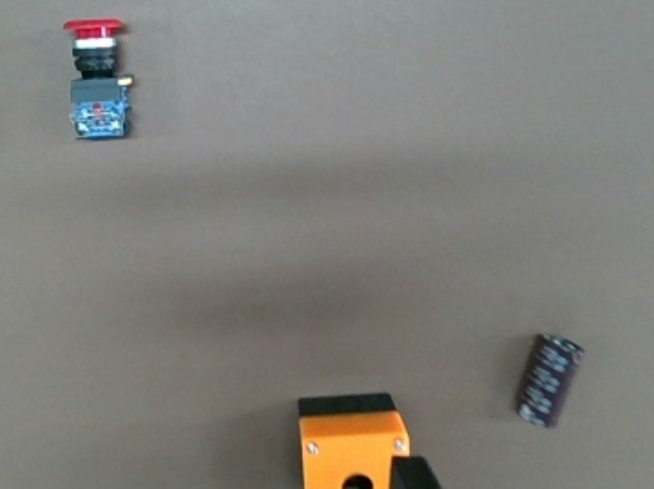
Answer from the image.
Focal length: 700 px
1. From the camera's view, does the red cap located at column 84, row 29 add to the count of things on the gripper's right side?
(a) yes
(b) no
b
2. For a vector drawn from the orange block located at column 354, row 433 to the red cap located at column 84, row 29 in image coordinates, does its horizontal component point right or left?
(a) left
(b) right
a
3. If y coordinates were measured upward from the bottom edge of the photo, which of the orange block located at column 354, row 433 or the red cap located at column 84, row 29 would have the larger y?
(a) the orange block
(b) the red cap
b
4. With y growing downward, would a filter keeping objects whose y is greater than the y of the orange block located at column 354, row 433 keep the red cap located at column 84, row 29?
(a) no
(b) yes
a
